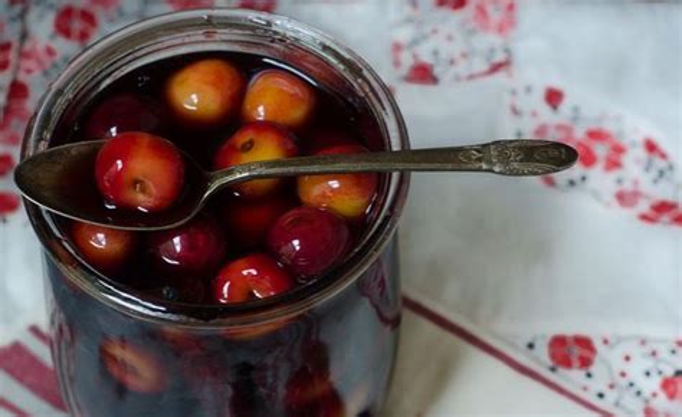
need distance the engraved spoon handle at <416, 160> to the jar rim at <249, 308>
Give it in centimeters. A rough figure will do.
Answer: 6
Need depth of the silver spoon at <84, 196> from the camera. Give it in centimeters. A rough figure will do.
Answer: 46
Distance between point <212, 91> and point <377, 163> please
Give it in centimeters. A rough figure will do.
Answer: 6
The jar rim at <249, 308> is less than 20 cm from camera, true? (yes/no)
Answer: No.
Distance from point <640, 17> to the silver spoon at <84, 196> (centimeters)? A rough figure will do.
Answer: 27
Depth-wise, which is further back, point <640, 17> or point <377, 163>?
Answer: point <640, 17>
